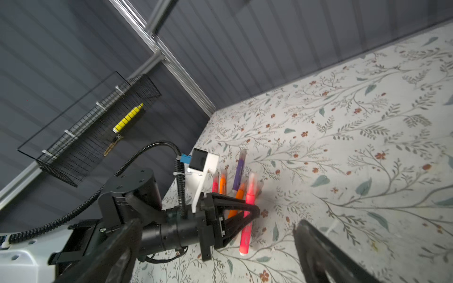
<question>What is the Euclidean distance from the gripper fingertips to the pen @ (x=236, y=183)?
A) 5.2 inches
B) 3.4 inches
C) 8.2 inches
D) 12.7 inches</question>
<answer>D</answer>
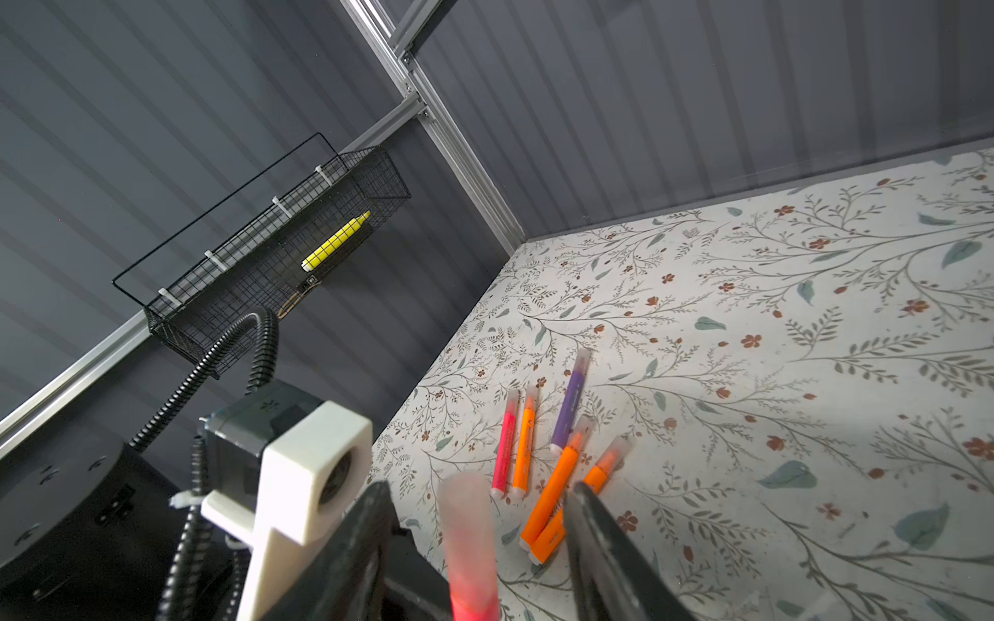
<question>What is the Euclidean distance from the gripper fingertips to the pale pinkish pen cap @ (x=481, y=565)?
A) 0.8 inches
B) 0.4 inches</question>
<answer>A</answer>
